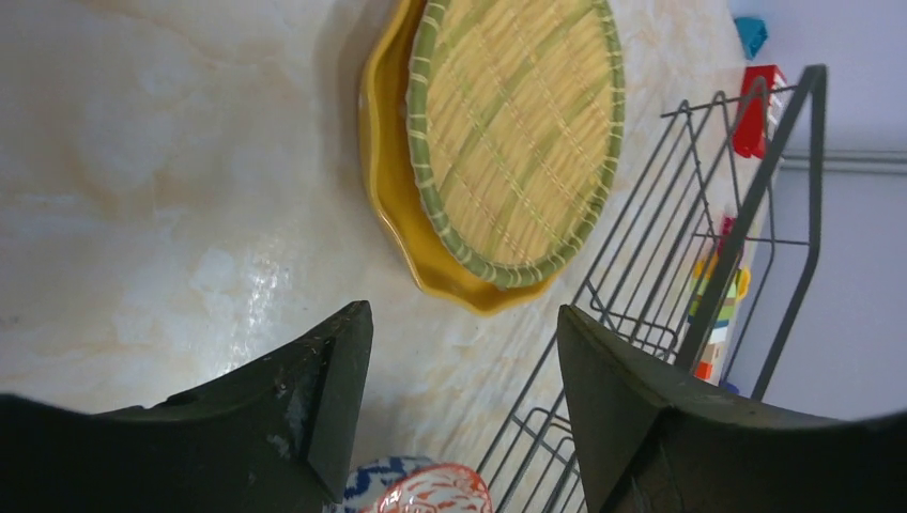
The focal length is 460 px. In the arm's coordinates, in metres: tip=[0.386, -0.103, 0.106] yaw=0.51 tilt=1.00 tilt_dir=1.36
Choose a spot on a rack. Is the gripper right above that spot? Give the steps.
Rack: at (641, 282)
Where the gripper would land: (324, 274)
Error right in the picture: about 0.339 m
Error up in the picture: about -0.062 m
Picture right, in the arm's axes = (cos(yaw), sin(yaw)) = (cos(0.51), sin(0.51)) = (0.873, 0.488)
Picture up, in the arm's axes = (-sin(yaw), cos(yaw)) = (-0.488, 0.873)
Move = error right * picture right + error up * picture up = 0.339 * (0.873, 0.488) + (-0.062) * (-0.488, 0.873) = (0.326, 0.111) m
Target = tip + move = (0.386, -0.103) + (0.326, 0.111) = (0.712, 0.008) m
Length of the move = sqrt(0.326^2 + 0.111^2) = 0.344 m
Lined up (within 0.02 m)? 0.344 >= 0.02, so no
